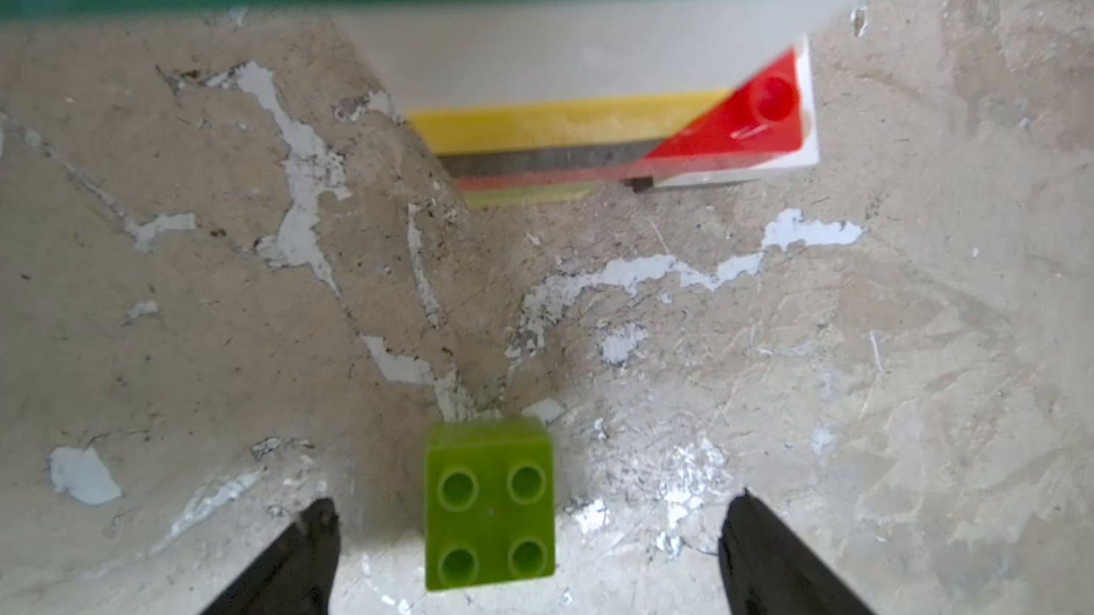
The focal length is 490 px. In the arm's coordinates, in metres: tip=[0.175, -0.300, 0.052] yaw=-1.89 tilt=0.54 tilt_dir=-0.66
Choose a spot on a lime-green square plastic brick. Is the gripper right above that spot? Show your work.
Lime-green square plastic brick: pixel (490, 515)
Where the gripper would land: (522, 467)
Gap right in the image ≈ -0.007 m
Gap up in the image ≈ -0.010 m
Image right, in the arm's axes = (cos(yaw), sin(yaw)) = (cos(-1.89), sin(-1.89)) = (-0.314, -0.949)
Image up, in the arm's axes = (-sin(yaw), cos(yaw)) = (0.949, -0.314)
Move = gap right × image right + gap up × image up = -0.007 × (-0.314, -0.949) + (-0.010) × (0.949, -0.314) = (-0.007, 0.010) m
Target = tip + move = (0.175, -0.300) + (-0.007, 0.010) = (0.168, -0.290) m
Length of the move = √((-0.007)² + 0.010²) = 0.012 m
Lined up (within 0.02 m)? 0.012 < 0.02, so yes
